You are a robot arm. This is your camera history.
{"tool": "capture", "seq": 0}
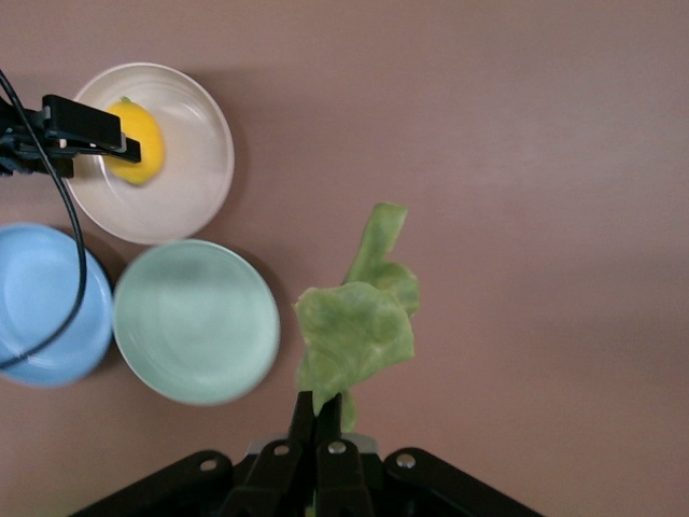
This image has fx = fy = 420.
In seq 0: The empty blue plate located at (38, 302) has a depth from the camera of 51.2 centimetres.
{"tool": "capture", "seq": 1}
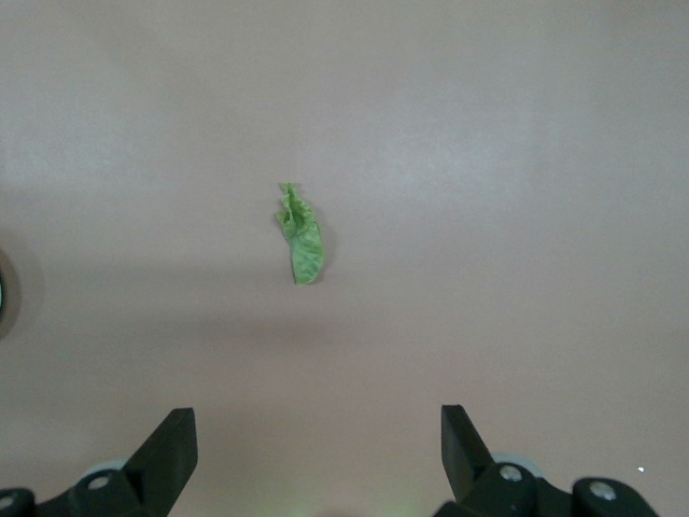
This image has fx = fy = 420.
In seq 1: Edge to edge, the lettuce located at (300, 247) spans 5.6 centimetres.
